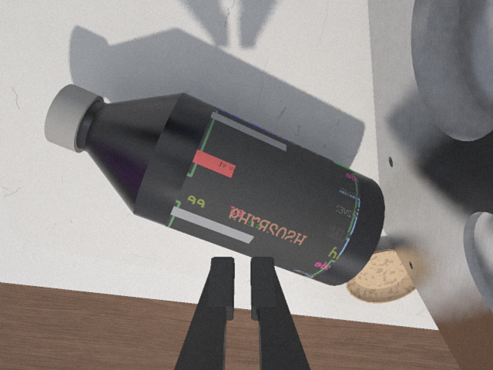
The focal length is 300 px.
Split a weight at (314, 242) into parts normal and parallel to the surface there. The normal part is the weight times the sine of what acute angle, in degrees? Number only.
80
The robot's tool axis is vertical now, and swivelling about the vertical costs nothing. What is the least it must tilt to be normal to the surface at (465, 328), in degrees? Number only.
90
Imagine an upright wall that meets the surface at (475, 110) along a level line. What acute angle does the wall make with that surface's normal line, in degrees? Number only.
71
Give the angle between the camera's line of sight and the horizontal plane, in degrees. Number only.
58
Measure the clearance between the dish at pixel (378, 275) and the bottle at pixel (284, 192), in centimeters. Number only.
4.5
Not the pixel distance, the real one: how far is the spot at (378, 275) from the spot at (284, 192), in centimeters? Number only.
15.6
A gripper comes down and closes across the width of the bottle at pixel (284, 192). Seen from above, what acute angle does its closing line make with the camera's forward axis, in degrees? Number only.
25
